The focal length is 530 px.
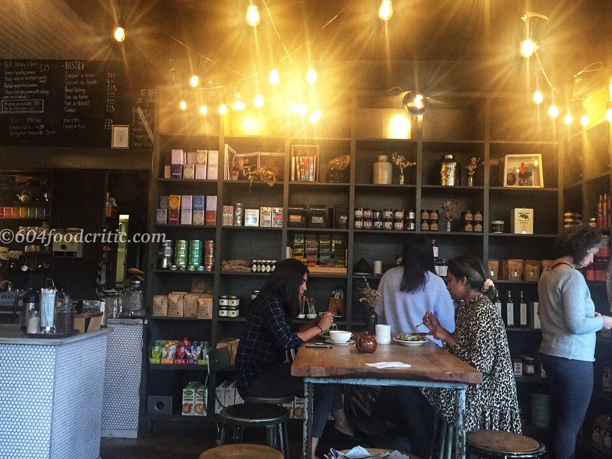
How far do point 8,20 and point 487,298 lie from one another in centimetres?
522

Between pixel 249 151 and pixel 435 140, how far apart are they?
69.5 inches

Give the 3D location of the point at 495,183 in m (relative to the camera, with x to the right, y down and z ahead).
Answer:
(1.80, -0.44, 5.03)

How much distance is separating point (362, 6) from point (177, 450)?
12.4 ft

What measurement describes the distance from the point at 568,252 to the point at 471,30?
2.13m

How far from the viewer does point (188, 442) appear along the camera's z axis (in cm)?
443

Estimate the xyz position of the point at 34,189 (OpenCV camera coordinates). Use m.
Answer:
(-3.64, -0.54, 7.17)

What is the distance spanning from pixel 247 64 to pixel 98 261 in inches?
133

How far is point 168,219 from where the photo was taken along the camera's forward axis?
15.8 feet

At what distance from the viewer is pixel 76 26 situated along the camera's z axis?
549 centimetres

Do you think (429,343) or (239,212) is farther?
(239,212)

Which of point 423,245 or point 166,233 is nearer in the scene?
point 423,245

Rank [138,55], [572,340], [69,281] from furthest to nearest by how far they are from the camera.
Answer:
[69,281]
[138,55]
[572,340]

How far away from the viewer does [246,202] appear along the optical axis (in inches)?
203

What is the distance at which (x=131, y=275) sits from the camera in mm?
7280

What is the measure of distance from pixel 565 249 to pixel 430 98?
81.7 inches

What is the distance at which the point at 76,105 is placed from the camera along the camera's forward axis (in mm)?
5522

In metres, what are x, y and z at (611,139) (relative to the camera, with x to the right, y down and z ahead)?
(2.24, -0.66, 3.87)

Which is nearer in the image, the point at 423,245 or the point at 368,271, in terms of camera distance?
the point at 423,245

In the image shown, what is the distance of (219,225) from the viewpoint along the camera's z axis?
4756mm

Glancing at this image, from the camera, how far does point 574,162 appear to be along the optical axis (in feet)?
15.2

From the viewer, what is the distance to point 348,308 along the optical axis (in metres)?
4.63

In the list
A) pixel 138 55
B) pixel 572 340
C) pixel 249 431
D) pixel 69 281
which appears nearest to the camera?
pixel 572 340
